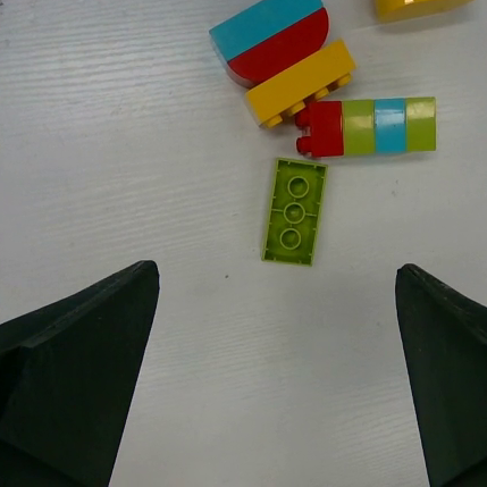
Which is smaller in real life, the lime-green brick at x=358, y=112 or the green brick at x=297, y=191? The lime-green brick
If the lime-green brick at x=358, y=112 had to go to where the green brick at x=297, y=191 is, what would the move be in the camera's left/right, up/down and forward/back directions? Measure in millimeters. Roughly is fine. Left: 34 mm / down: 44 mm / forward: 21 mm
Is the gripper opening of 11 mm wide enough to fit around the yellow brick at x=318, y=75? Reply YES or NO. NO
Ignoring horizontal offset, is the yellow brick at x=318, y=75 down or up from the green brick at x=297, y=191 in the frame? Up
